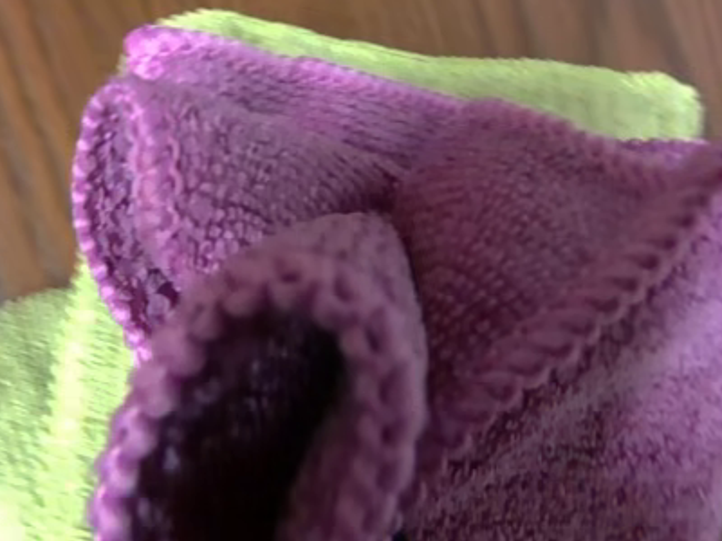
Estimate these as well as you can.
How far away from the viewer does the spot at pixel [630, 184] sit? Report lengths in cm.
9.2
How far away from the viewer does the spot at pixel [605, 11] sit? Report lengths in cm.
19.5
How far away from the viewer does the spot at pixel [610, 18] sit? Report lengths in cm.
19.6
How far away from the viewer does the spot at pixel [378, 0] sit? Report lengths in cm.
15.7
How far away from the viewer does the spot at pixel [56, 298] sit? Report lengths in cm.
11.2
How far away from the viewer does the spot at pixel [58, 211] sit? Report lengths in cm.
11.9
